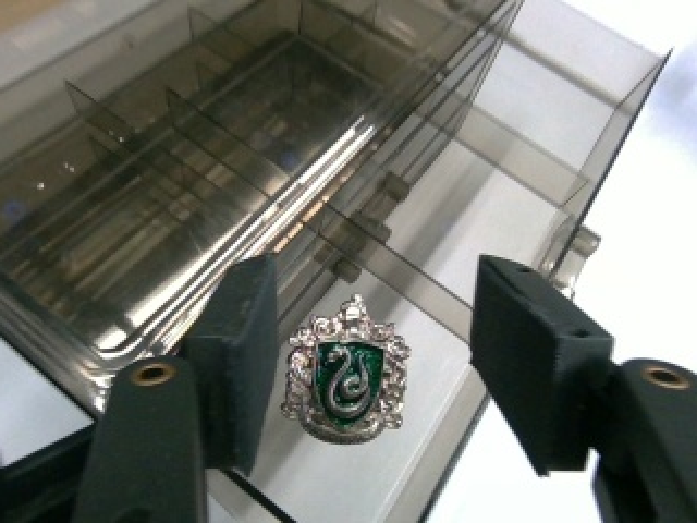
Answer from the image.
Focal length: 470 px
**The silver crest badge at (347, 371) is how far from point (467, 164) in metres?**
Approximately 0.20 m

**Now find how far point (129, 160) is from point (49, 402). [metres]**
Approximately 0.12 m

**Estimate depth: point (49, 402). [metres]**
Approximately 0.19 m

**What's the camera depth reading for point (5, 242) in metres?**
Approximately 0.21 m

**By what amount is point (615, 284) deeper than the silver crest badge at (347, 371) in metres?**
Approximately 0.14 m

